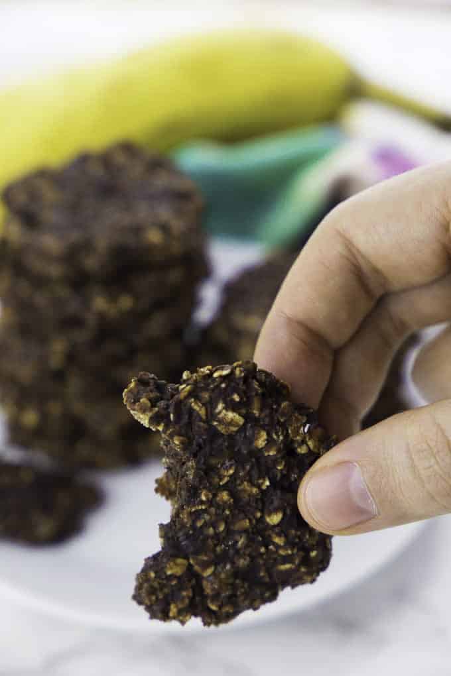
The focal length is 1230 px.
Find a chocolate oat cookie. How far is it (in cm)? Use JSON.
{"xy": [229, 493], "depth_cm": 28.8}
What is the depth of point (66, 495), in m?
0.427
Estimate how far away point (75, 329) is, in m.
0.419
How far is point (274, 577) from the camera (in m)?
0.296
